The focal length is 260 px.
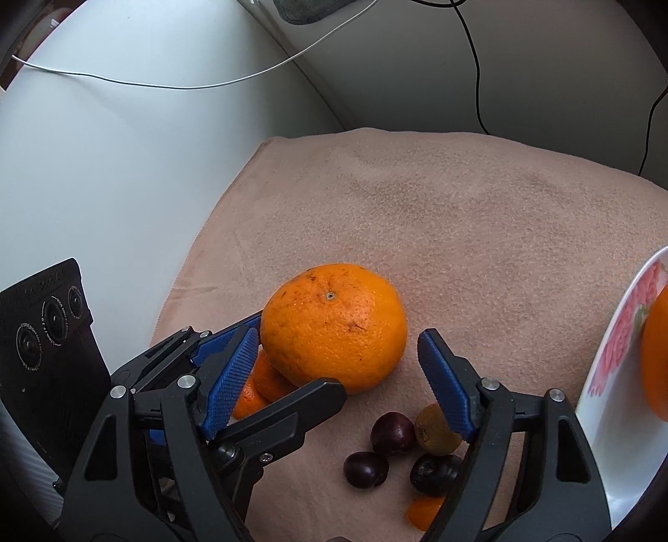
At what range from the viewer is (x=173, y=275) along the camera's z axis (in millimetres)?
288

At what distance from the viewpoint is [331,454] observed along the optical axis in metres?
0.125

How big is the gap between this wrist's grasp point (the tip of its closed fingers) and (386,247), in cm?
6.8

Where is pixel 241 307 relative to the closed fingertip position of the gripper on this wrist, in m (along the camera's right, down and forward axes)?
(-0.085, 0.003, 0.088)

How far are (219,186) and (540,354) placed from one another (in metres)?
0.367

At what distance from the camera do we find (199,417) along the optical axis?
2.29 inches

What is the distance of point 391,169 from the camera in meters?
0.189

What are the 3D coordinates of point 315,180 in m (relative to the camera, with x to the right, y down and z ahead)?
(-0.018, -0.078, 0.233)

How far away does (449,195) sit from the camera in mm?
154

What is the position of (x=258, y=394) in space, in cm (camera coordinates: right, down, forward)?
(-5.1, 8.7, 14.9)

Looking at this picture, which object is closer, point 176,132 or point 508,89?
point 508,89

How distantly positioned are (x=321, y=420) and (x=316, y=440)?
0.241 ft

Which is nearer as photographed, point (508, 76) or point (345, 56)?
point (508, 76)

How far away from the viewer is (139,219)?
0.769 feet

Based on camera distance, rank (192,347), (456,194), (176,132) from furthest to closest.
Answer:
(176,132) → (456,194) → (192,347)

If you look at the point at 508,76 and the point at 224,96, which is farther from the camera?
the point at 224,96

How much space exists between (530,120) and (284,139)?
1.049 feet

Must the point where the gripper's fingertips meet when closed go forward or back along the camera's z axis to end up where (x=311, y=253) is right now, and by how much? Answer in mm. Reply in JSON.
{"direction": "forward", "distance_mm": 70}

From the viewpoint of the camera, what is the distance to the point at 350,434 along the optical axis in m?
0.127

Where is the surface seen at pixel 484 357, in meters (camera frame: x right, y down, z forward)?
(0.076, 0.048, 0.109)

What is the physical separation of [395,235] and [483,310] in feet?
0.248

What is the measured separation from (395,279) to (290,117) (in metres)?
0.333

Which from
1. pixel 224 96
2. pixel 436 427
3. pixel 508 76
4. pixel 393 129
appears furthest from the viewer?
pixel 393 129

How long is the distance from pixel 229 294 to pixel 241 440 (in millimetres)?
183

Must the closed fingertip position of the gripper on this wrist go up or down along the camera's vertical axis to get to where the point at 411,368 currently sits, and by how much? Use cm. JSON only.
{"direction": "down", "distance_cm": 2.1}

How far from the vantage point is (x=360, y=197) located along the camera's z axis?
0.642 ft

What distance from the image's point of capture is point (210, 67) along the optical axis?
23.3cm
